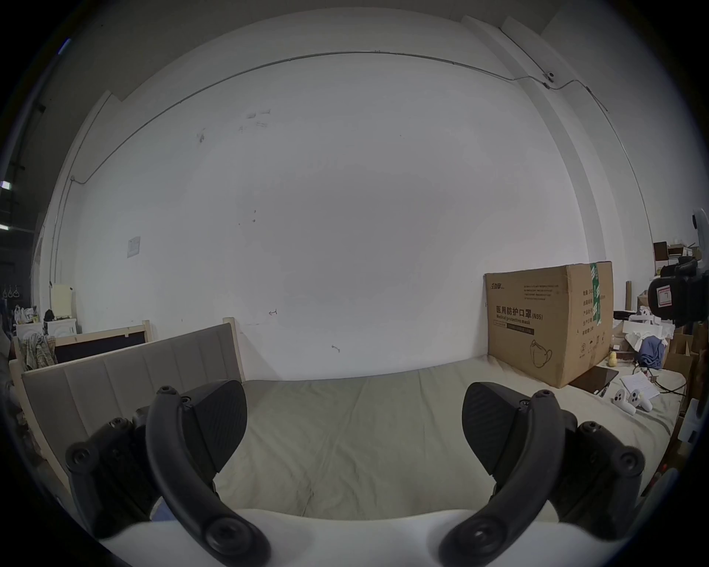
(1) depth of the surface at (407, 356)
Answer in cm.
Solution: 111.3cm.
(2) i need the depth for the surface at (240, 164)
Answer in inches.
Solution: 44.8in.
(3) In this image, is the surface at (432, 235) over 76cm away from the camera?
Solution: Yes.
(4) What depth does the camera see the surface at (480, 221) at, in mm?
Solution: 1122mm.
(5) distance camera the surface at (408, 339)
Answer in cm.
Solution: 111.7cm.
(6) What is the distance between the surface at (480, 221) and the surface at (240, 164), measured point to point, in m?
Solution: 1.614m.
